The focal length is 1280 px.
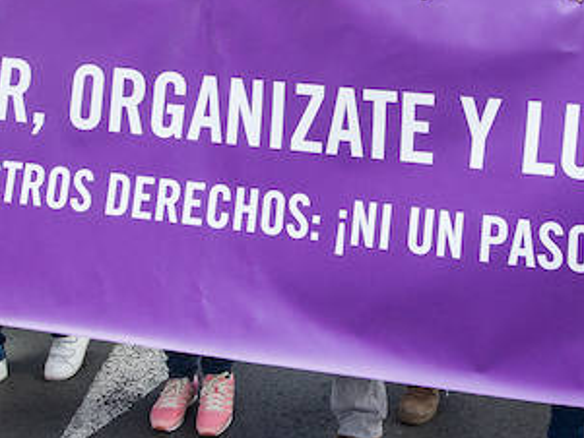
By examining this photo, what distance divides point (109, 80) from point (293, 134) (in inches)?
23.9

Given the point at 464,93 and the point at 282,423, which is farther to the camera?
the point at 282,423

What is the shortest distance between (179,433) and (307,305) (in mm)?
798

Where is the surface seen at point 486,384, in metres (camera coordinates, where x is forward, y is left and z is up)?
(3.49, -0.53, -0.45)

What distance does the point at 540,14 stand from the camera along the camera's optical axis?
11.4 feet

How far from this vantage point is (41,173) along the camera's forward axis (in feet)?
13.0

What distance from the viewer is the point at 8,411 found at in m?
4.40

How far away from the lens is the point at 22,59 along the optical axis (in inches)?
158

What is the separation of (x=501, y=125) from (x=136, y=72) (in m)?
1.12

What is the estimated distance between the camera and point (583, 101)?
11.1 feet

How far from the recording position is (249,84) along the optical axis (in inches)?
148

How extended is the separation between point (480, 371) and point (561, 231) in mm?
446

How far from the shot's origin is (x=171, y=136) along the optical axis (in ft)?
12.5

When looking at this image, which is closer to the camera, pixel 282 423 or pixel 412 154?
pixel 412 154

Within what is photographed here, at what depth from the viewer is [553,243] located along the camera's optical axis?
339cm

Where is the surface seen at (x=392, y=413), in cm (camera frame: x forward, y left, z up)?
(439, -34, -66)

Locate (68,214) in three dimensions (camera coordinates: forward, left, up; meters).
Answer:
(3.94, 0.64, 0.02)

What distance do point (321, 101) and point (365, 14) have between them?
281 mm

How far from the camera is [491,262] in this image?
345cm

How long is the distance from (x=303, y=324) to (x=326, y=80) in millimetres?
693
